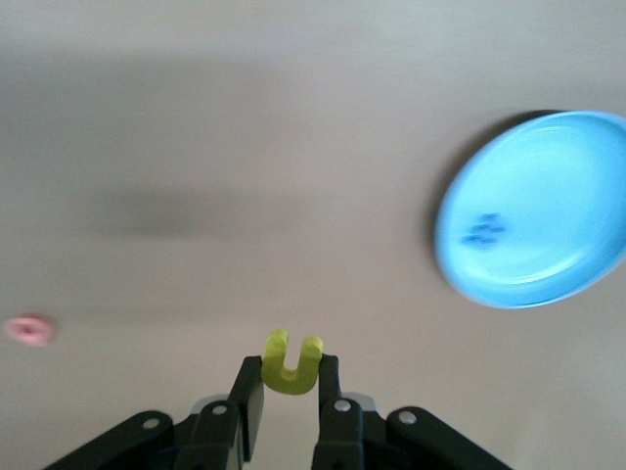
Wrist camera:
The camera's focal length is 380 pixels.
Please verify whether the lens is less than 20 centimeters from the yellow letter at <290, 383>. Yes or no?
yes
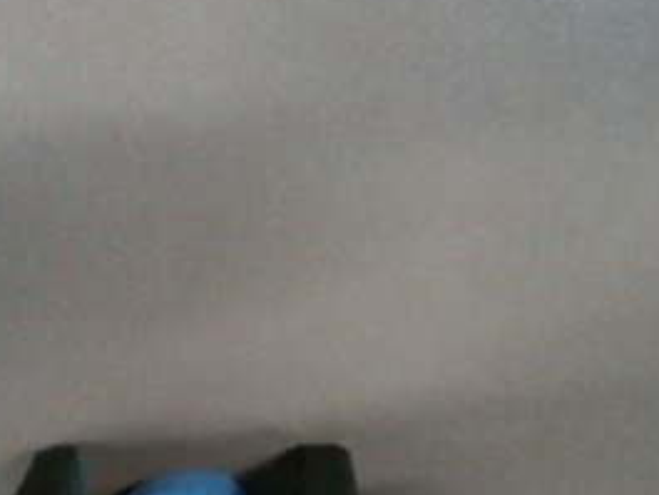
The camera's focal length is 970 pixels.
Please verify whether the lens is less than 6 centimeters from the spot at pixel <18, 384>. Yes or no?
no
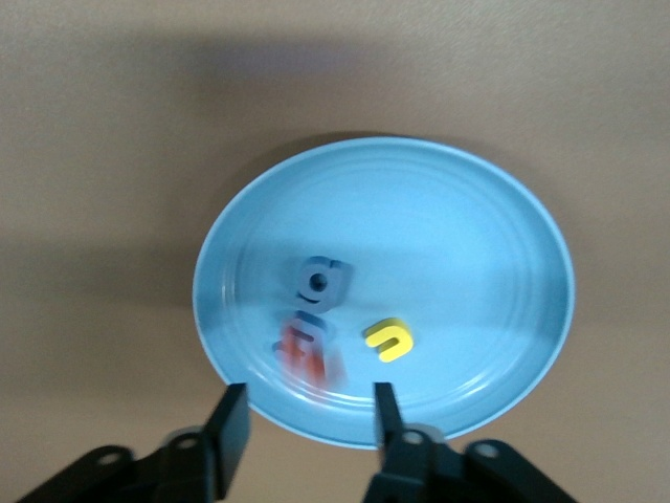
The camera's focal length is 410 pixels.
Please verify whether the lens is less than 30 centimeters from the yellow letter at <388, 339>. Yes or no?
yes
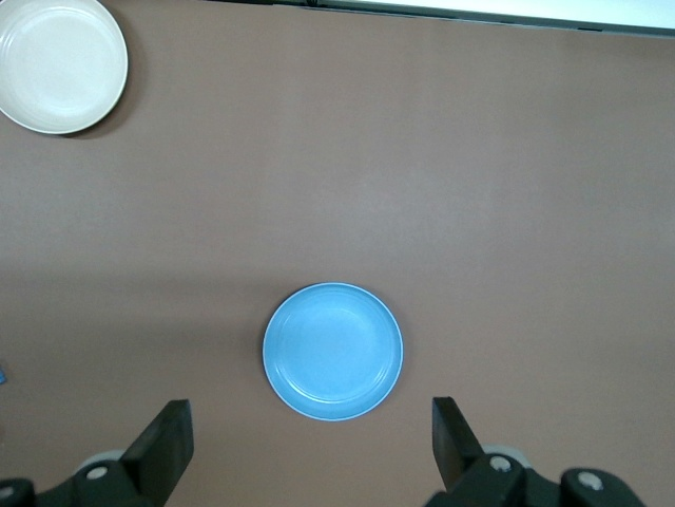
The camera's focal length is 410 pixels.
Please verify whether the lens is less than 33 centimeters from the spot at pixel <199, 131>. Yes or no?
no
